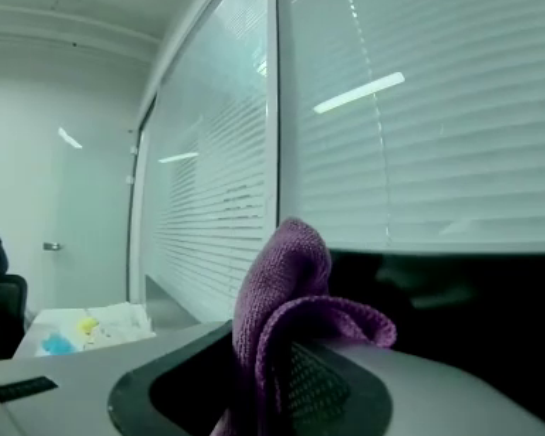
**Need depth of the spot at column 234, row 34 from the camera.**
I'd estimate 544 mm.

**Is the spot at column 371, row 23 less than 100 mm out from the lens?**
No

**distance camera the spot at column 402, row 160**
Roughly 220 mm from the viewpoint.

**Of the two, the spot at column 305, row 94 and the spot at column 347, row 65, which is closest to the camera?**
The spot at column 347, row 65 is nearer.

